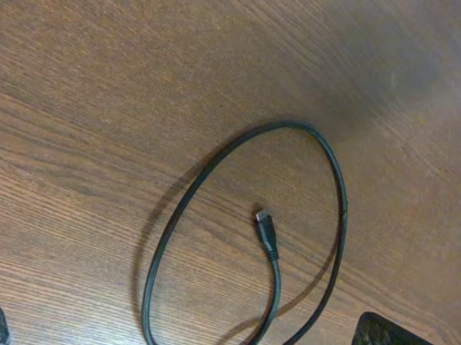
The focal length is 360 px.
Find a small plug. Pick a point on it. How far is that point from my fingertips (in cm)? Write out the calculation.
Where the fingertips would meet: at (184, 328), depth ~ 9.5 cm
Small plug: at (265, 224), depth ~ 29.4 cm
Forward = object depth - fingertip depth = 29.4 - 9.5 = 19.9 cm
Right of the fingertips ~ 6.4 cm
Down from the fingertips ~ -1.5 cm
Distance = sqrt(forward**2 + right**2 + down**2) = sqrt(19.9**2 + 6.4**2 + (-1.5)**2) = 21.0 cm
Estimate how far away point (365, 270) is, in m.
0.38
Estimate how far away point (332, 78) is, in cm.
32.3
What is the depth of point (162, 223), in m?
0.26
